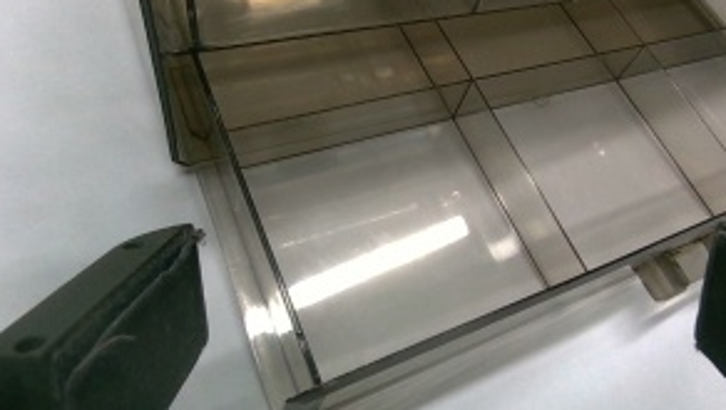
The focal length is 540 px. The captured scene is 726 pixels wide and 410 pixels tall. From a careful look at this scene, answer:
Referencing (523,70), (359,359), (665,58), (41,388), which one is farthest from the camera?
(665,58)

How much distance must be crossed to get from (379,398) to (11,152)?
111 millimetres

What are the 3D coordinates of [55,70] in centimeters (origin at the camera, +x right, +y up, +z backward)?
(-8.6, 3.8, -15.7)

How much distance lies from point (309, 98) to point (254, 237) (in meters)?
0.049

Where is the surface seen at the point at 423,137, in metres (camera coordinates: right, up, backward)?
(0.019, 0.021, -0.167)

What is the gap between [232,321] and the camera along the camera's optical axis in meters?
0.129

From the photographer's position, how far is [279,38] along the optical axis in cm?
12.7

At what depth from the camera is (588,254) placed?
156mm

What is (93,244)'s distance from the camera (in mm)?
133

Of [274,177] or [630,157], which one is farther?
[630,157]

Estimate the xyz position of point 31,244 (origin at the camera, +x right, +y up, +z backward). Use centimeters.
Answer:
(-7.7, -0.9, -13.1)

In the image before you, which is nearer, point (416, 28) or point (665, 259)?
point (665, 259)

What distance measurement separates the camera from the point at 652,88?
200 mm

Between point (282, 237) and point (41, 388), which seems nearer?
point (41, 388)

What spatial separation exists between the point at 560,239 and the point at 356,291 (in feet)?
0.211

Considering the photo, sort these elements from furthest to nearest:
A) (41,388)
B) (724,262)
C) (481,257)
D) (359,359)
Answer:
(481,257) → (359,359) → (724,262) → (41,388)

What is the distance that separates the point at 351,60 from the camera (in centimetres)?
17.5

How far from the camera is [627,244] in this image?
6.31 inches

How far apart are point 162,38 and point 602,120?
146mm

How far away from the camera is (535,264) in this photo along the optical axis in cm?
15.1

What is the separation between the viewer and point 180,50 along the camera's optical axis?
11.7cm

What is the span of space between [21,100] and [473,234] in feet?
0.420

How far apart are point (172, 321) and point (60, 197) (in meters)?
0.078
